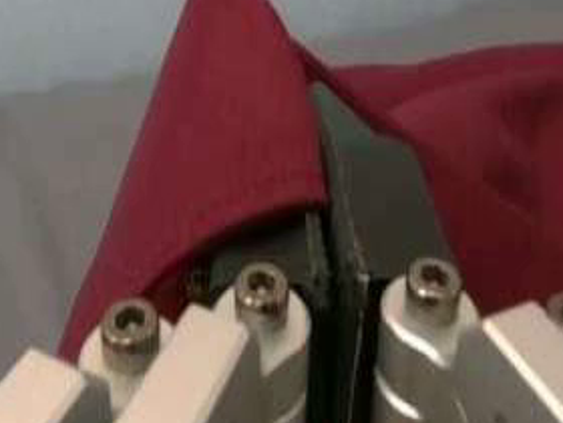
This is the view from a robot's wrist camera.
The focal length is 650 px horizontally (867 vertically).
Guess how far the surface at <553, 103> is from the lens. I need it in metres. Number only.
0.368
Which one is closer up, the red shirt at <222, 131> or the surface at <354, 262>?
surface at <354, 262>
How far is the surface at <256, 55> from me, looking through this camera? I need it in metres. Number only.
0.129
